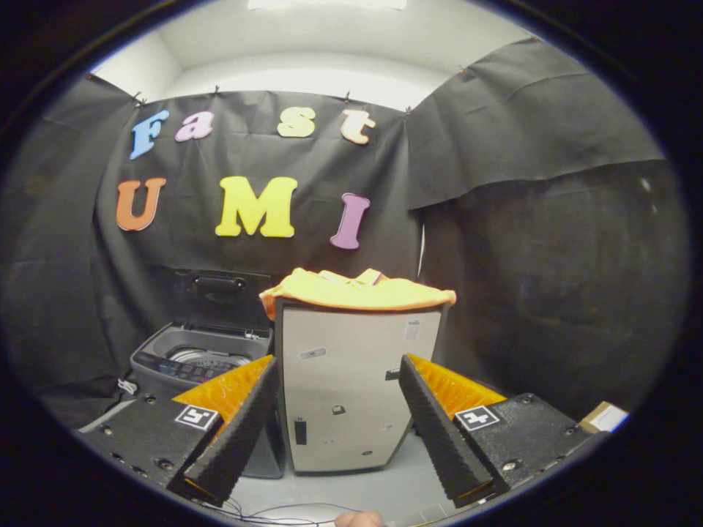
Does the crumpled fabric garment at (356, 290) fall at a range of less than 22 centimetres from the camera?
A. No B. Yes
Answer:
A
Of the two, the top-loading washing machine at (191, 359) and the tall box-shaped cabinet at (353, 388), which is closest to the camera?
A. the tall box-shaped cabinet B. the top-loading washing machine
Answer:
A
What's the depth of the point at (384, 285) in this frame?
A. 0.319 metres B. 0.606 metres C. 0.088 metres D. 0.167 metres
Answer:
B
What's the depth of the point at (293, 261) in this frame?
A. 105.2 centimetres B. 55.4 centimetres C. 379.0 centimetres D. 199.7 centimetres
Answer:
A
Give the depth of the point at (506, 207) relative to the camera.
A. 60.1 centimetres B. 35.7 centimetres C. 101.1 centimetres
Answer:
A
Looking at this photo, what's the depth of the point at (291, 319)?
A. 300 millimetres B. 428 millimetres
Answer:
B
